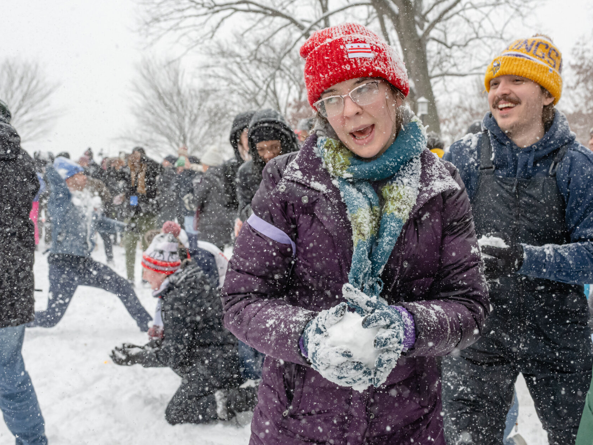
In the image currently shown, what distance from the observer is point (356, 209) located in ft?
4.07

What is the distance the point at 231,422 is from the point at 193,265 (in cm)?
122

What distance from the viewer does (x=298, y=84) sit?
66.4ft

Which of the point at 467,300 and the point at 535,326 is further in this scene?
the point at 535,326

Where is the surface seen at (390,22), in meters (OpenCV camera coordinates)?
(2.59, -5.54, 11.98)

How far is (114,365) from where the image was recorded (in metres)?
4.01

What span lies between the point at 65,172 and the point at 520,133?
4969 millimetres

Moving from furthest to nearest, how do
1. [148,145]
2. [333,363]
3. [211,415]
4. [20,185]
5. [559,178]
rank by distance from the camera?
[148,145] → [211,415] → [20,185] → [559,178] → [333,363]

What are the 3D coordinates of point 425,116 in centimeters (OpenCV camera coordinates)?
(311, -254, 1043)

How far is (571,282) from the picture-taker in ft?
6.25

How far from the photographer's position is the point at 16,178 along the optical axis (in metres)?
2.52

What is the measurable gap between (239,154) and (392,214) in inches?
127

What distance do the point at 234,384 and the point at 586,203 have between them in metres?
2.69

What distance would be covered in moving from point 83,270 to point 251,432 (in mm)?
3904

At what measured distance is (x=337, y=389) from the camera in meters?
1.28

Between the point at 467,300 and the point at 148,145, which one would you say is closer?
the point at 467,300

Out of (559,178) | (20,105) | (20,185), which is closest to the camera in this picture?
(559,178)

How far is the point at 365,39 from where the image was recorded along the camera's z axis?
1.38 metres

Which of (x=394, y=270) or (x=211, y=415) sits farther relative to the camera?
(x=211, y=415)

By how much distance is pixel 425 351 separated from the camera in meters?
1.14

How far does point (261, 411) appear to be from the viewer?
140 centimetres

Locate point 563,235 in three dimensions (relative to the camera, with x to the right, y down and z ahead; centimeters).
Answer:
(121, 6, 198)

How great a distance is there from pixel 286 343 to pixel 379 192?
56 cm
